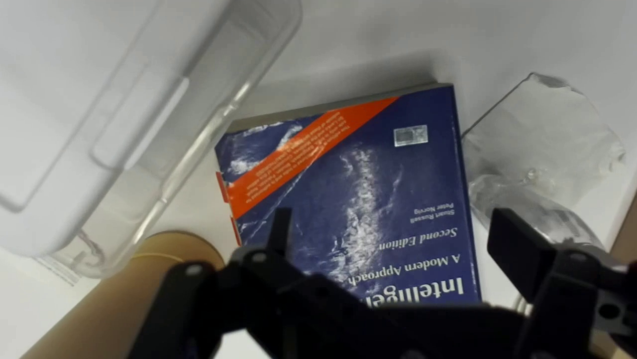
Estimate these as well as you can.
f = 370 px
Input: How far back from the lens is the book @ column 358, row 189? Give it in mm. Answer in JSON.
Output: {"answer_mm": 287}
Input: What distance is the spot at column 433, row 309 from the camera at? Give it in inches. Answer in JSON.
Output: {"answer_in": 3.7}
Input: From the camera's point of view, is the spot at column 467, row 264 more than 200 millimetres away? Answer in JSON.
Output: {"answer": true}
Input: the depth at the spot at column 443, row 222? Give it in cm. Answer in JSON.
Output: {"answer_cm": 29.6}
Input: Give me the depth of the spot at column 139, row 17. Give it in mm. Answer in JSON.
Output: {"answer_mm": 159}
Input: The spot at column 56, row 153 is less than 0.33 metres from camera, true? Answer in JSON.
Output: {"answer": true}
